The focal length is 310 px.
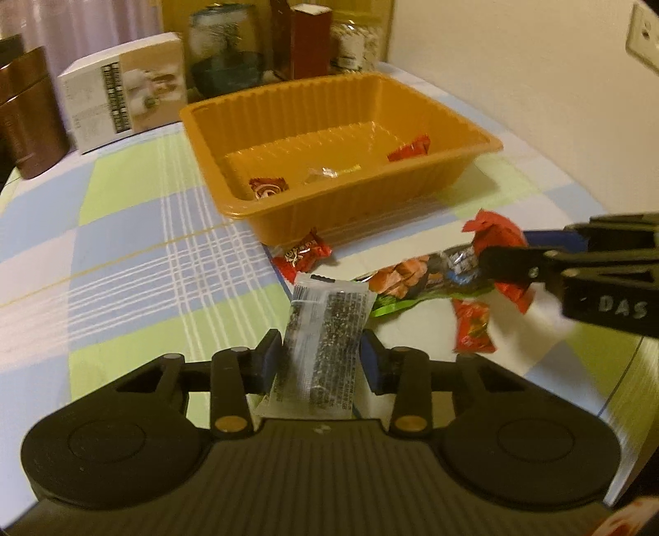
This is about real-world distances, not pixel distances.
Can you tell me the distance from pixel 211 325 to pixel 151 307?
0.05m

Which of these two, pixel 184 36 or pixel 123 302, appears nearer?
pixel 123 302

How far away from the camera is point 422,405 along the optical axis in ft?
0.22

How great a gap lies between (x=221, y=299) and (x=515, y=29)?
1.916 feet

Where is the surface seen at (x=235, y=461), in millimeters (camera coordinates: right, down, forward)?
(-16, 38, 48)

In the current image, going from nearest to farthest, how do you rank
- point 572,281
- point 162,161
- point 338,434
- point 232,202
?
point 338,434 < point 572,281 < point 232,202 < point 162,161

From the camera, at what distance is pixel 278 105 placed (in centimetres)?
32.2

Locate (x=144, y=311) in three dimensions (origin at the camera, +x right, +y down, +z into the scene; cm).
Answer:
(-12.8, 3.6, 19.4)

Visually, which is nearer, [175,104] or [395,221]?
[395,221]

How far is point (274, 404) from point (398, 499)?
0.11m

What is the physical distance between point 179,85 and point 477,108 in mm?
520

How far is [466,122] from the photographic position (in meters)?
0.28

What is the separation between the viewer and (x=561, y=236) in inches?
5.61

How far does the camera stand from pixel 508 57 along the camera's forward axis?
37.0cm

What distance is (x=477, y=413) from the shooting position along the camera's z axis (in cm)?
5.9

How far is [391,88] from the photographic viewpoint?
0.35 metres

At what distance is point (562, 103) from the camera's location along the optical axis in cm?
32.2

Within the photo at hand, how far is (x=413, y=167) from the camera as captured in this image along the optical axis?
20.9 centimetres

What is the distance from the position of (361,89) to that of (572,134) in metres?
0.34

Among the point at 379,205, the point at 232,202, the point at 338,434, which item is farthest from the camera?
the point at 379,205

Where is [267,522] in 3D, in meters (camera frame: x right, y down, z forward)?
(-0.009, 0.041, 0.035)

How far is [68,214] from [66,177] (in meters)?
0.10
